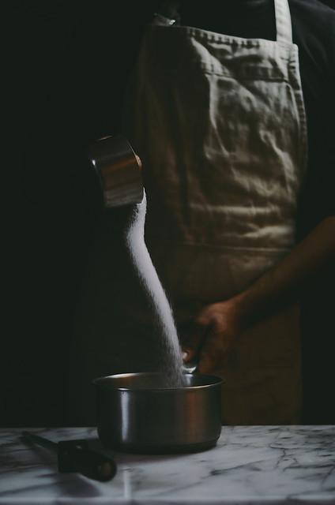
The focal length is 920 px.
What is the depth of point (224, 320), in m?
1.437
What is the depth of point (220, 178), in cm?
153.8
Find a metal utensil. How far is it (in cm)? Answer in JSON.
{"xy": [77, 457], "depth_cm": 97.5}
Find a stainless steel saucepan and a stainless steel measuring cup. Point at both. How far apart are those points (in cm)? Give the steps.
Stainless steel saucepan: pixel (158, 413), depth ~ 104.4 cm
Stainless steel measuring cup: pixel (117, 170), depth ~ 119.4 cm
Difference in the image plane ~ 29.3 cm
Depth difference = 119.4 - 104.4 = 15.0 cm
Straight-line distance = sqrt(difference in the image plane**2 + depth difference**2) = sqrt(29.3**2 + 15.0**2) = 32.9 cm
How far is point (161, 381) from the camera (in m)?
1.183
